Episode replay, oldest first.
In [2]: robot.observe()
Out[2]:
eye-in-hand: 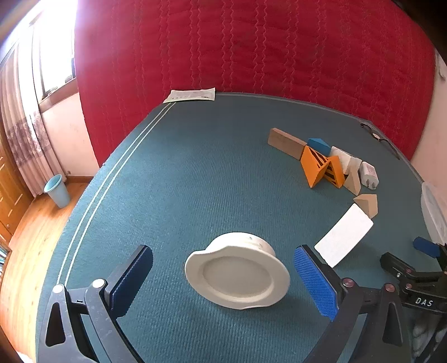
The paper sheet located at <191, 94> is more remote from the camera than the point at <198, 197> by 24.9 cm.
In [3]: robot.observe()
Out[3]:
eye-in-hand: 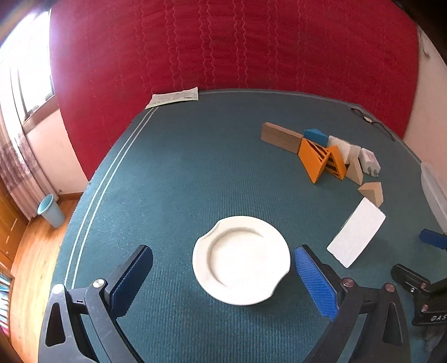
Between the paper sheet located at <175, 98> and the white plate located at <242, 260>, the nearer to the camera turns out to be the white plate.
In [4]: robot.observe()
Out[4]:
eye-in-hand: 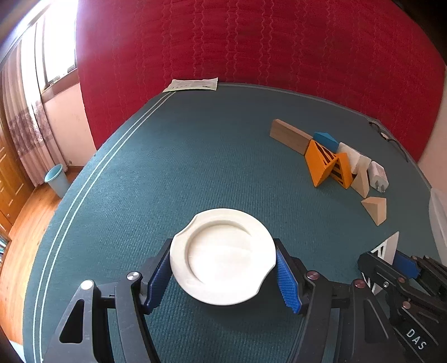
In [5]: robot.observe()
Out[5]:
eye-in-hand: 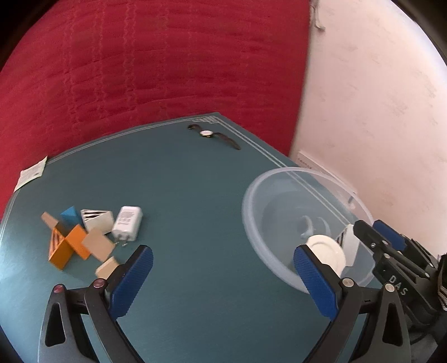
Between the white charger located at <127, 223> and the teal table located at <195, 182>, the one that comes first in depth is the white charger.
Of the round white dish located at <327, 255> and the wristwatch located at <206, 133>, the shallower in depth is the round white dish.
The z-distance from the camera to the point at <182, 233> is 22.1 cm.
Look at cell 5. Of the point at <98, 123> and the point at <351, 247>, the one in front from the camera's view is the point at <351, 247>.
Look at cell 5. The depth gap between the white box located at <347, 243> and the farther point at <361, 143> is 37.1 cm.
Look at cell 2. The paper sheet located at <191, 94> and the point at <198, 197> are 39.6 cm apart.
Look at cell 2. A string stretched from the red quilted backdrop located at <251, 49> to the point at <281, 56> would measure 9.9 cm.
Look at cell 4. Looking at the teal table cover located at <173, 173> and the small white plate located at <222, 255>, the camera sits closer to the small white plate.
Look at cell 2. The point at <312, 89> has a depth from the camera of 45.1 cm.
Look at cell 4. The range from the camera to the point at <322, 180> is 17.9 cm.
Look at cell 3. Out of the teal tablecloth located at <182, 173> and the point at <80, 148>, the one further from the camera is the point at <80, 148>.
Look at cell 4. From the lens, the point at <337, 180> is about 18.8 cm away.
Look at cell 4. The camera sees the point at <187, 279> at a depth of 9.2 cm.
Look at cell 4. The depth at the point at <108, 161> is 20.2 cm.
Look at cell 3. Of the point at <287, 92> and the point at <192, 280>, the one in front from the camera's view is the point at <192, 280>.
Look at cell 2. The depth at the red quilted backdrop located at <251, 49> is 38.2 cm.
